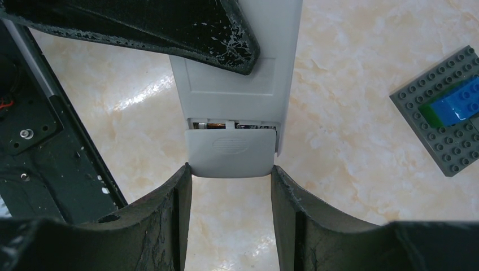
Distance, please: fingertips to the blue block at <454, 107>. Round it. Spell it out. twenty-nine centimetres
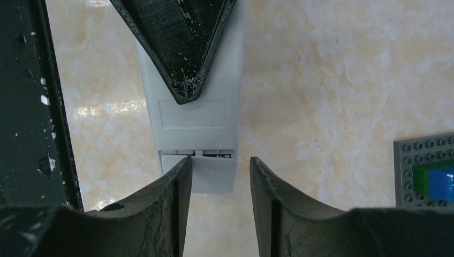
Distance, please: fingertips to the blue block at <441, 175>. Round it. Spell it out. twenty-six centimetres
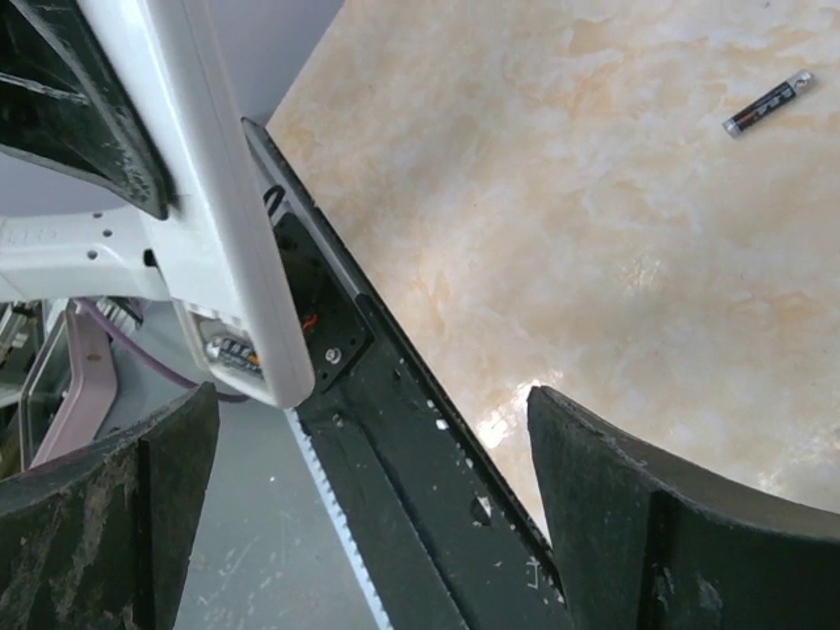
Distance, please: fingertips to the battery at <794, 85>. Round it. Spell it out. twenty-nine centimetres
